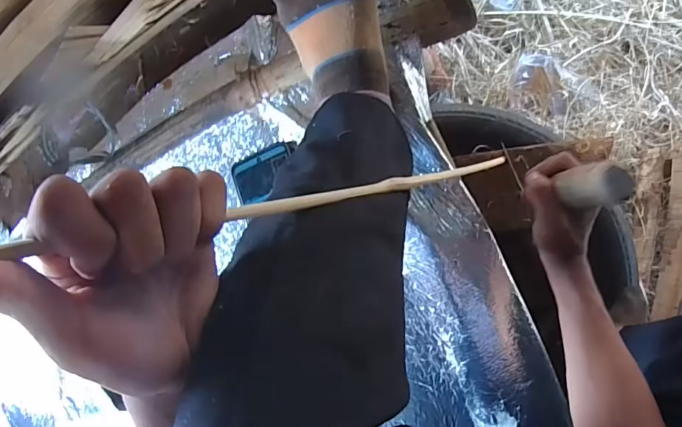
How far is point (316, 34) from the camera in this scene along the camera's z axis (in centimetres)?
39.2

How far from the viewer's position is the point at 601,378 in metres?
0.316

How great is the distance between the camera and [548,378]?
0.458 meters

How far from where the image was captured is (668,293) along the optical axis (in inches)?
25.38

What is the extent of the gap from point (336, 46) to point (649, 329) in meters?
0.504

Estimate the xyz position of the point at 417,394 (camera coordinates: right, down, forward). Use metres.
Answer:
(0.084, 0.207, 0.486)

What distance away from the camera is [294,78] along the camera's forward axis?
0.502m

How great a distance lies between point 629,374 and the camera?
1.010 ft

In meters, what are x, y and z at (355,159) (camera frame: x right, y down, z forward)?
(0.010, -0.038, 0.321)

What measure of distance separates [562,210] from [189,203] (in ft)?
1.035

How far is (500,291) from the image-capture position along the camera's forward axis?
46.6cm

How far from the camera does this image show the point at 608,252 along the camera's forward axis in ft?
1.915

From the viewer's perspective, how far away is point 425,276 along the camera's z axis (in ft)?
1.542

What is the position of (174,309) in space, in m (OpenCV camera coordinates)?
(-0.074, 0.039, 0.186)
